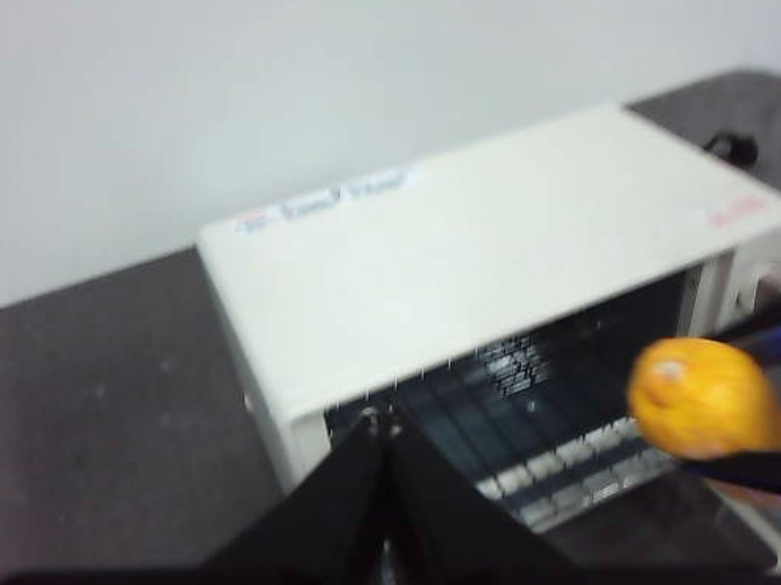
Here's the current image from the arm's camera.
Fingertips to the oven @ (498, 239), what's the distance, in metres? No need to be exact. Just the number.
=> 0.35
Give the lateral move that would center the gripper on the corn @ (703, 398). In metres, please. No need to be exact. Just the number. Use signs: + is right.
=> 0.10
